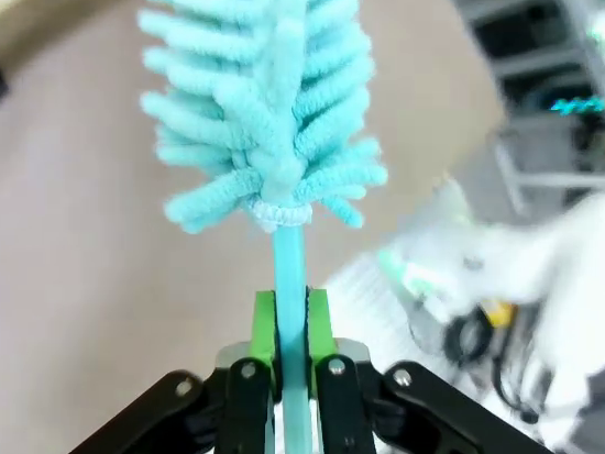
(1) How far is pixel (393, 196) from where the picture was taken in centimetres?
Solution: 51.4
(2) Identify whichever of pixel (443, 17) and pixel (438, 246) lies farther from the camera.
Solution: pixel (438, 246)
(3) Estimate depth: pixel (33, 274). In centimetres, please.
Solution: 34.4
(4) Say the depth of pixel (413, 328). In centimetres, please.
Solution: 73.7
(5) Depth of pixel (410, 177) from the viewer in centimetres?
Solution: 52.3
(6) what is distance of pixel (407, 120) to the camera
In centimetres, please.
Solution: 51.0
(7) Please give distance of pixel (438, 246) from pixel (413, 328). In centimetres, please.
Solution: 19.0
(8) Any idea how far pixel (443, 17) is from pixel (393, 196) in centimetres?
Solution: 29.2
